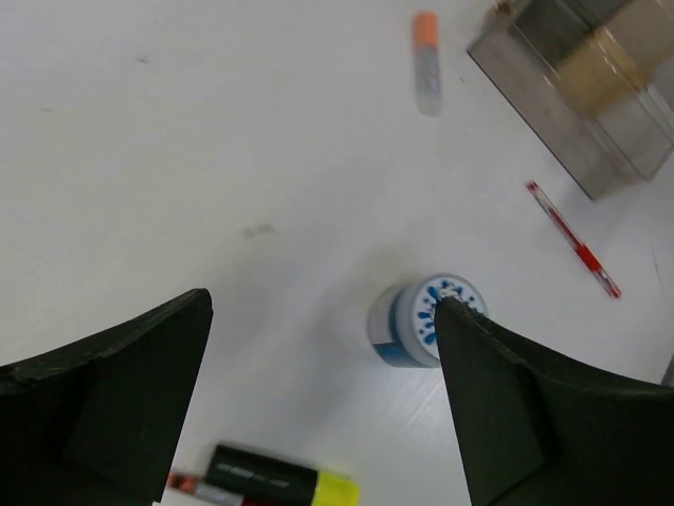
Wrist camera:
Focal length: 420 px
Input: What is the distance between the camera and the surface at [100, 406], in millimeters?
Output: From the lens, the surface at [100, 406] is about 82 millimeters away.
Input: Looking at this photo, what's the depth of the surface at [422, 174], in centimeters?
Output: From the viewpoint of this photo, the surface at [422, 174] is 39.3 centimeters away.
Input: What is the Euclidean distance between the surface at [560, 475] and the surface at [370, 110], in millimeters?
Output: distance from the surface at [560, 475] to the surface at [370, 110] is roughly 368 millimeters
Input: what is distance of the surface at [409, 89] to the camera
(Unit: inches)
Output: The camera is separated from the surface at [409, 89] by 16.3 inches.
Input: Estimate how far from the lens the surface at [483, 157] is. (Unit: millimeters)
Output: The distance between the lens and the surface at [483, 157] is 424 millimeters.
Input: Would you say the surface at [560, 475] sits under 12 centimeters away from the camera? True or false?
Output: True
